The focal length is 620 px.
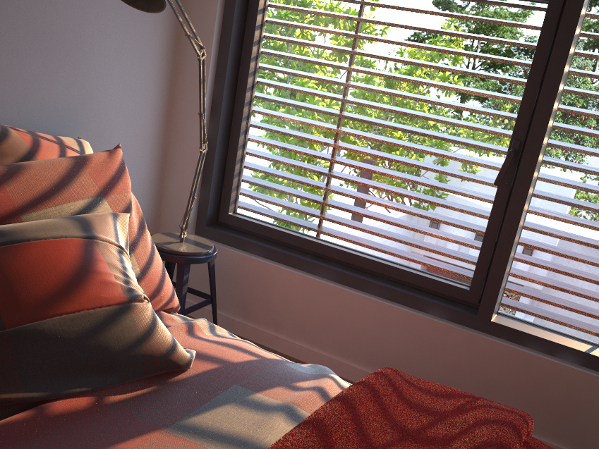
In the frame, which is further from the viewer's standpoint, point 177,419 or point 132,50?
point 132,50

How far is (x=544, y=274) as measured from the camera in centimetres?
256

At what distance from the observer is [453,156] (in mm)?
2676

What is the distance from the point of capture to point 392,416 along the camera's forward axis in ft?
4.82

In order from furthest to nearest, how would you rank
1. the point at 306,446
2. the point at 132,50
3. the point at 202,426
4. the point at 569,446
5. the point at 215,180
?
the point at 215,180, the point at 132,50, the point at 569,446, the point at 202,426, the point at 306,446

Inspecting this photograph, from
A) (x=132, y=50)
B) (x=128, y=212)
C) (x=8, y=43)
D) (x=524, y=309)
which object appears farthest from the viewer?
(x=132, y=50)

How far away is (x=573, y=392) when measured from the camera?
2.39 m

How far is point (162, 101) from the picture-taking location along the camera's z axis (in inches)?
120

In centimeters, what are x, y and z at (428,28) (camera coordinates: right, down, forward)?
(54, -82, 266)

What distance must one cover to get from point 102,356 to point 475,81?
6.16 ft

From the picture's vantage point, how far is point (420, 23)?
8.78ft

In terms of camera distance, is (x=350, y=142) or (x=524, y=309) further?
(x=350, y=142)

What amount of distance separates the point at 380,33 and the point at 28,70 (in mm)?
1426

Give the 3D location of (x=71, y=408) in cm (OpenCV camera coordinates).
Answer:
(-50, 41, 137)

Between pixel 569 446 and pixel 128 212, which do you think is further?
pixel 569 446

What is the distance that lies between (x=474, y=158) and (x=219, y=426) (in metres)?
1.72

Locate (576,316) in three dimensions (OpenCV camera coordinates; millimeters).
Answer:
(1140, 379, 2517)

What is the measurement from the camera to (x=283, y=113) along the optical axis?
9.97 feet

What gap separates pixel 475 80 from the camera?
2.59 metres

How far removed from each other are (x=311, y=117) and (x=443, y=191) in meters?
0.72

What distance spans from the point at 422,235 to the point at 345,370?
2.35 feet

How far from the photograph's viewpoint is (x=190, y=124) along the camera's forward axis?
3090 millimetres

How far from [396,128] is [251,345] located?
1301 mm
